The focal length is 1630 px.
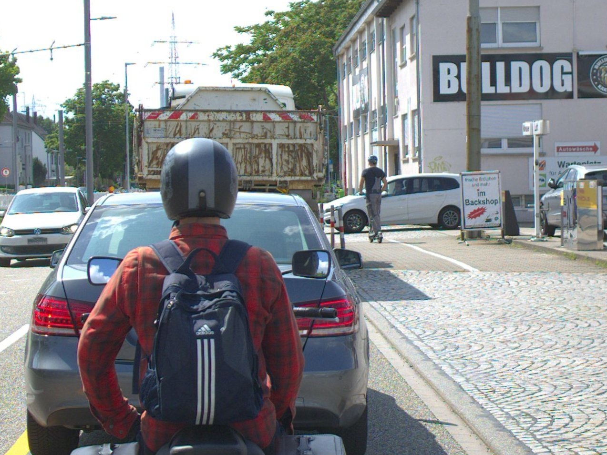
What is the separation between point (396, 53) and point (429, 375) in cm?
5123

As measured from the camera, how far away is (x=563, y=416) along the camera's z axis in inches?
406

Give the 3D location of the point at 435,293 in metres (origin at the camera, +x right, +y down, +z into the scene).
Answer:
(1.71, 0.85, 21.34)

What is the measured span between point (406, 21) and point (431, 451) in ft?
166

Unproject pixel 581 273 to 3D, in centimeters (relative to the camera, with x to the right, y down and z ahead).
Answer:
(400, 66, 2360)

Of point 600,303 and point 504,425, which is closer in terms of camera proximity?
point 504,425

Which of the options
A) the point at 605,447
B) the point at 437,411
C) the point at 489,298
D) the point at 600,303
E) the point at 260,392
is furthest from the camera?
the point at 489,298

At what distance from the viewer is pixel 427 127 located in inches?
2077

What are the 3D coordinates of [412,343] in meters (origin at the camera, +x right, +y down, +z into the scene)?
(1.02, 1.08, 15.38)

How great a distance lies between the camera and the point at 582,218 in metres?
34.5

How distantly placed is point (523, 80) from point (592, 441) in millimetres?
40996

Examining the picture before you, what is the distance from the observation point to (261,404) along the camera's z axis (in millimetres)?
4623

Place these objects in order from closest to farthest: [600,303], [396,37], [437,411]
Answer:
[437,411] → [600,303] → [396,37]

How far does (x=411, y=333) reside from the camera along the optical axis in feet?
53.2

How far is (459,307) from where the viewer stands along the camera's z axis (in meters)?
18.9

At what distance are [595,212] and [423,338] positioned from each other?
44.4ft

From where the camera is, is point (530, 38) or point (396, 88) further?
point (396, 88)

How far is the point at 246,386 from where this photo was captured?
4.62 meters

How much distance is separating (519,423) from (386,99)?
5822cm

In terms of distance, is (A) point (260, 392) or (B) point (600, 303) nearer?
(A) point (260, 392)

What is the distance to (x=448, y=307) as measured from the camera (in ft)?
62.2

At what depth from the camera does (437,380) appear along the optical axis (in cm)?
1279

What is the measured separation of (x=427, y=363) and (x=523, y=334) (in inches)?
80.6
